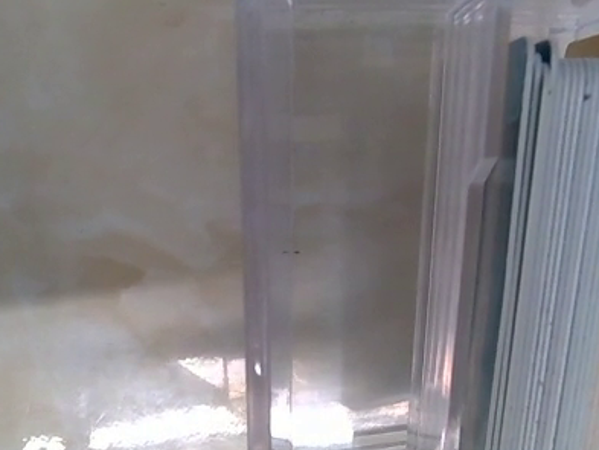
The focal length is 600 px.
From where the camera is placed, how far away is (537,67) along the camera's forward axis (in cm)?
11.9

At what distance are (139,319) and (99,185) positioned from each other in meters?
0.030

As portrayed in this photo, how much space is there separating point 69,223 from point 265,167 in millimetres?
43

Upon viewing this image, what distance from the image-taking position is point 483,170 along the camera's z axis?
0.132 metres

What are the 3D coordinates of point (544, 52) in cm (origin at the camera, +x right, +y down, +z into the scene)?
(4.6, -3.2, 11.9)

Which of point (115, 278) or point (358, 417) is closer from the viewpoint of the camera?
point (115, 278)

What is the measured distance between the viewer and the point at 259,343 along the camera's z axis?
0.449 feet

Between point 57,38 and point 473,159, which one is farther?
point 473,159

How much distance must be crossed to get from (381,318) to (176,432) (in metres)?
0.056

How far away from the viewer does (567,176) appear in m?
0.125

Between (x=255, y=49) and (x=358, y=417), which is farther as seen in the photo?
(x=358, y=417)

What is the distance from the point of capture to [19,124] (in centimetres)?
11.4

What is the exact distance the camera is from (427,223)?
0.144m

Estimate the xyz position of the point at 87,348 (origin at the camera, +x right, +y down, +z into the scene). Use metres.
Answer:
(-0.046, 0.027, 0.126)

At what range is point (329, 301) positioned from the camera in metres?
0.141

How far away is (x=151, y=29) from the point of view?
118 mm

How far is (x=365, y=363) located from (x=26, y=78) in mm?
98

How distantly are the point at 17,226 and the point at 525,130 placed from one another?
0.103 m

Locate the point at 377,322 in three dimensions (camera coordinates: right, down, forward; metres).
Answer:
(0.019, 0.024, 0.146)

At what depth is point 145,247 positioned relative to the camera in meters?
0.126

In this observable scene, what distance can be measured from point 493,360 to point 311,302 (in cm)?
4.3
